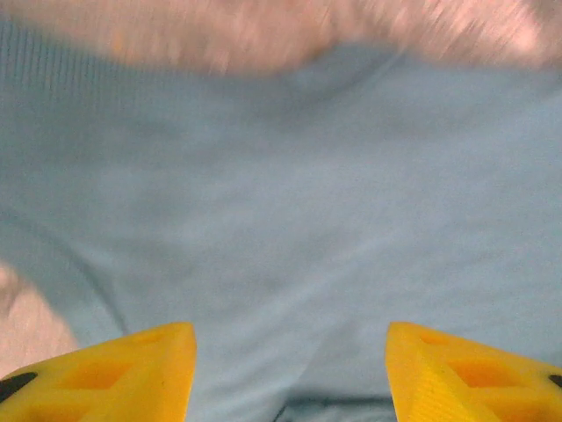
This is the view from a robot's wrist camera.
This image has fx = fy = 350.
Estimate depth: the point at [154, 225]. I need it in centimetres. The range from the camera to the point at [154, 225] is 14.5 cm.
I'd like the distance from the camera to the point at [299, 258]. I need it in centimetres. From the lens, the point at [299, 258] is about 16.6 cm away.
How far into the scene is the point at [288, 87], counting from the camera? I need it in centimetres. From the viewpoint of this photo, the point at [288, 87] is 13.8 cm away.
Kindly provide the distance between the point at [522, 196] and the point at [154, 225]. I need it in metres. The actual distance between the point at [522, 196] and the point at [154, 225] is close to 0.189 m.
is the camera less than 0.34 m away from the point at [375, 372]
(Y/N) Y
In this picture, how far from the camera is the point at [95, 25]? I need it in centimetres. The point at [95, 25] lies at roughly 11.6 cm from the camera.
